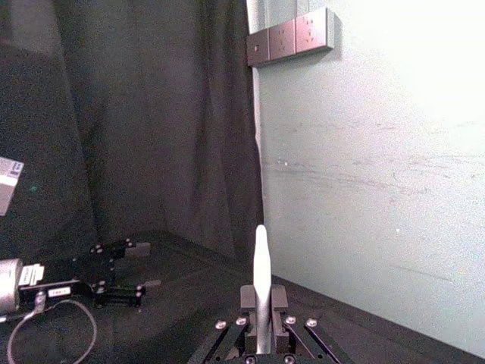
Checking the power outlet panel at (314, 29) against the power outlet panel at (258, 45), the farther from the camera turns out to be the power outlet panel at (258, 45).
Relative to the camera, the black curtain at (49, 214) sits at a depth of 74.1 centimeters.
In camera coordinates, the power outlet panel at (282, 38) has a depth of 80.0 centimeters.
